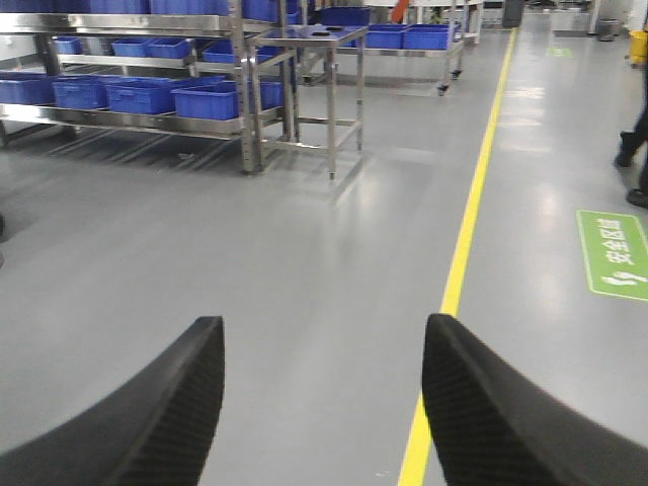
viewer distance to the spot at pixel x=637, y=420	1399 mm.
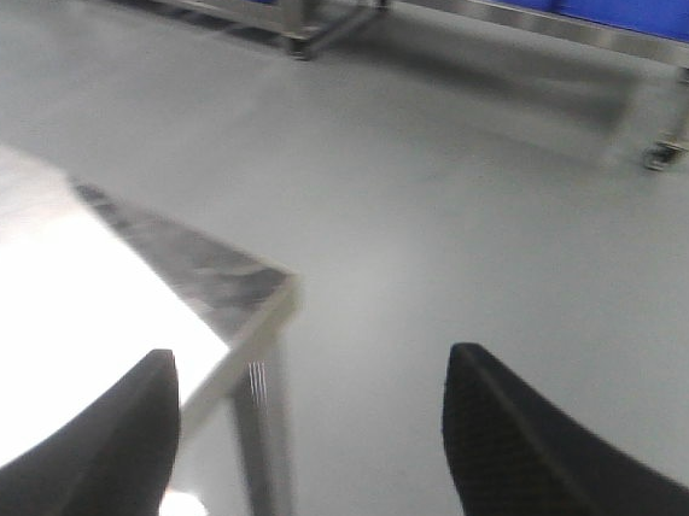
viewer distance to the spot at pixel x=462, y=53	2595 mm.
